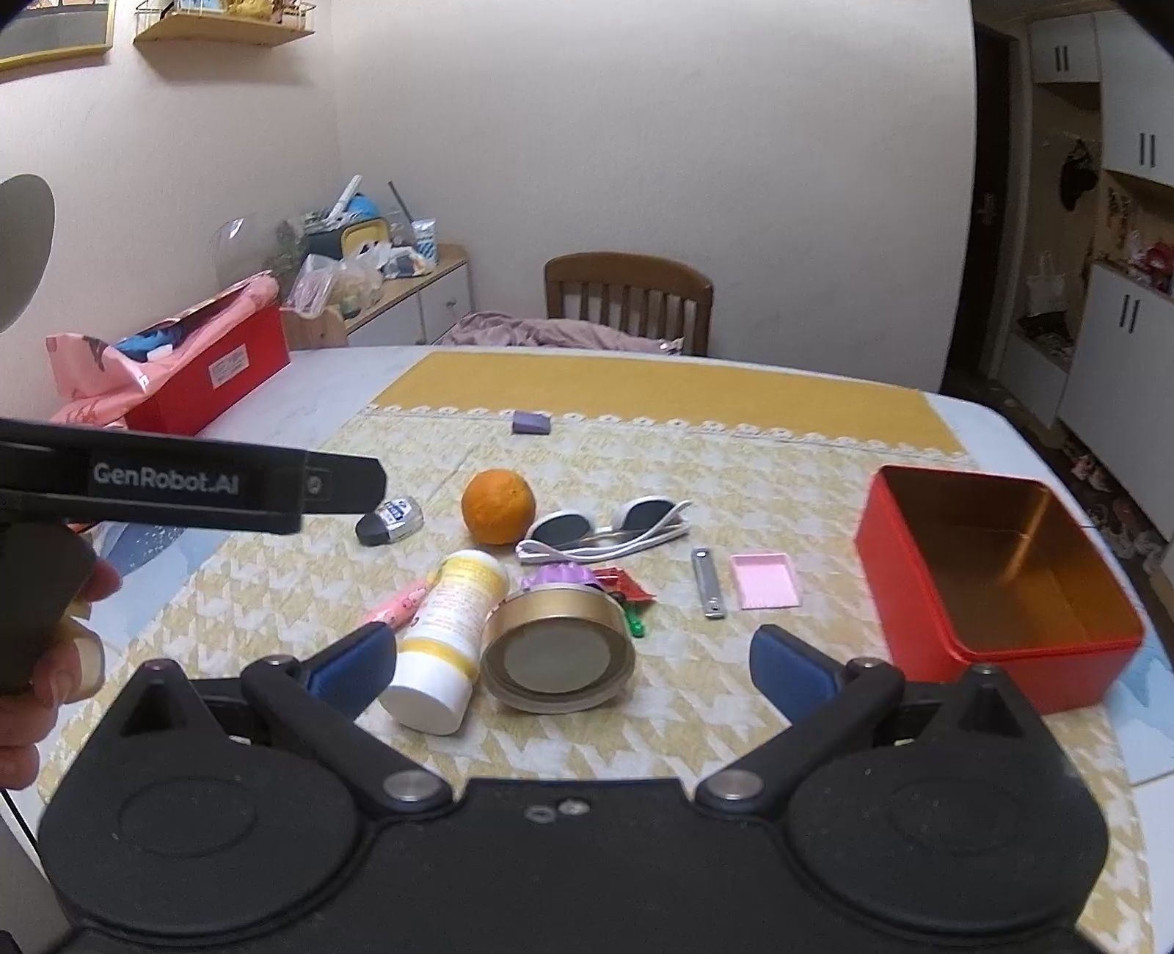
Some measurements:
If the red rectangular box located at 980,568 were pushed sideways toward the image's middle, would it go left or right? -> left
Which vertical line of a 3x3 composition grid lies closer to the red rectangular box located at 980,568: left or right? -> right
